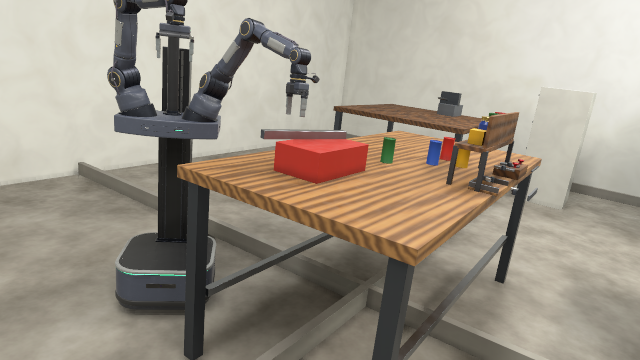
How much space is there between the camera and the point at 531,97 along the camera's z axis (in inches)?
233.44

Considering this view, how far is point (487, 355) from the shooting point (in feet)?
6.80

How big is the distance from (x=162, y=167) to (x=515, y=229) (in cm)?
221.3

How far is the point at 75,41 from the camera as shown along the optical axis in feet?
12.67

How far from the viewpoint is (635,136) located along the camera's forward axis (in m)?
5.33

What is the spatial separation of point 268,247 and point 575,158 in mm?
3655

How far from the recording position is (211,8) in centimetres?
496.0

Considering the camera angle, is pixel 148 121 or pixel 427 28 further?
pixel 427 28

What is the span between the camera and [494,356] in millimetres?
2055

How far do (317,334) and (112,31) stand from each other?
3.58 metres

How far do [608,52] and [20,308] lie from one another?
641.7 cm

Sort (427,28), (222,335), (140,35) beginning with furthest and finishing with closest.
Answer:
(427,28), (140,35), (222,335)

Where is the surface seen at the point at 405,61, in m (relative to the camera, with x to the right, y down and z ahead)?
(1.375, -1.906, 6.895)

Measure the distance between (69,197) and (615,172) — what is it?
6197 millimetres

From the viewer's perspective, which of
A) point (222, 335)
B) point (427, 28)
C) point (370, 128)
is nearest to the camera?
point (222, 335)

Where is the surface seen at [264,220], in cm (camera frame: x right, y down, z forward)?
(-45.8, 33.4, 354.1)

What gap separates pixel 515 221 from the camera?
9.162ft

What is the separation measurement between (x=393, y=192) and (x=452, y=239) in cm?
218.6

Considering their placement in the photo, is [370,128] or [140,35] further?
[370,128]

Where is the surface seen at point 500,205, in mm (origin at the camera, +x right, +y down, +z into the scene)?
(1985, 280, 4714)

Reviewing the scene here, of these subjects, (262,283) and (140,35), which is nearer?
(262,283)

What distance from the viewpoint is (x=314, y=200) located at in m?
1.42

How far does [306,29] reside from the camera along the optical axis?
6428mm
